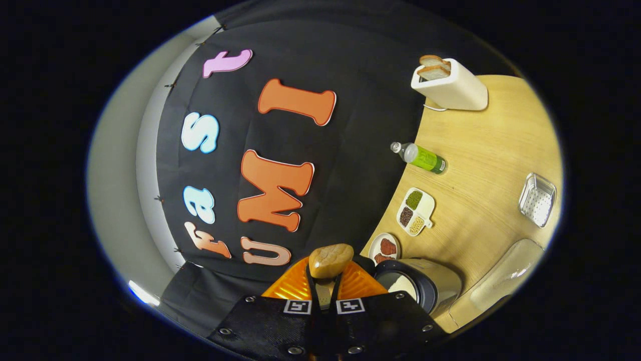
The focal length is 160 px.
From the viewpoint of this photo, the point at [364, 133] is 62 centimetres away.
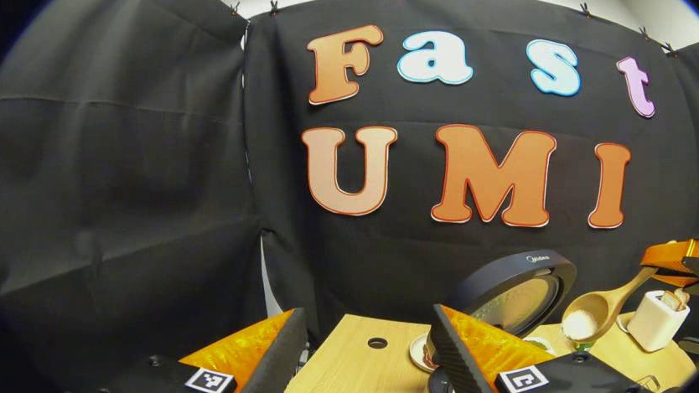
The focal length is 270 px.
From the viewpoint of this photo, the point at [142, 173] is 54 centimetres away.
